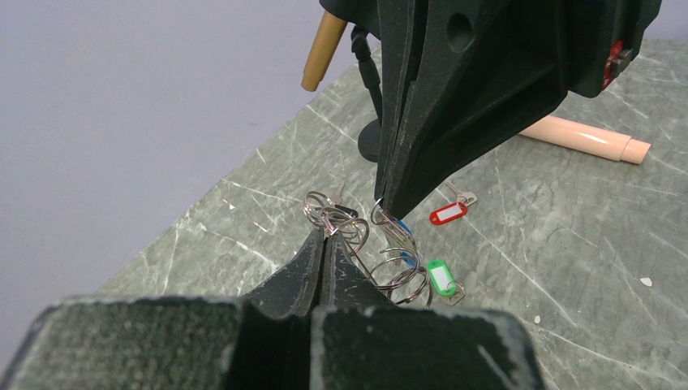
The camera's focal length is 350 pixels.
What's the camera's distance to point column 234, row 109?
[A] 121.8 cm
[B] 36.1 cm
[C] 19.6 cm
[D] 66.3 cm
[D] 66.3 cm
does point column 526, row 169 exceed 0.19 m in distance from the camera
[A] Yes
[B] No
[A] Yes
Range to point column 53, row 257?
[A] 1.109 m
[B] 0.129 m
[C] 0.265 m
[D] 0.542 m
[D] 0.542 m
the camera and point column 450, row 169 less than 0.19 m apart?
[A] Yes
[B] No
[A] Yes
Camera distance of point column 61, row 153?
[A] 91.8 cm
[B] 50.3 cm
[B] 50.3 cm
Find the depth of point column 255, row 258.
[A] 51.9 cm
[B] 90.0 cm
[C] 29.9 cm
[A] 51.9 cm
